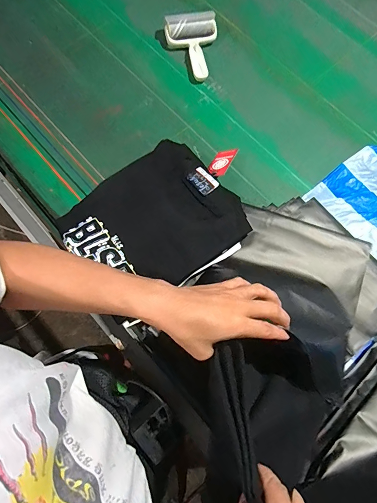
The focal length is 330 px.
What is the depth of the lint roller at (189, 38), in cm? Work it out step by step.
Edges: (199, 12), (199, 82)
Actual span ≈ 16.2 cm
Span in the image = 82 − 12 = 70 px
Depth = focal length × actual span / span in the image = 330 × 16.2 / 70 = 76.4 cm
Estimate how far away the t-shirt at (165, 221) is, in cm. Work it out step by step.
Edges: (70, 251), (193, 153)
Actual span ≈ 28.0 cm
Span in the image = √((193 − 70)² + (251 − 153)²) = 157 px
Depth = focal length × actual span / span in the image = 330 × 28.0 / 157 = 58.9 cm
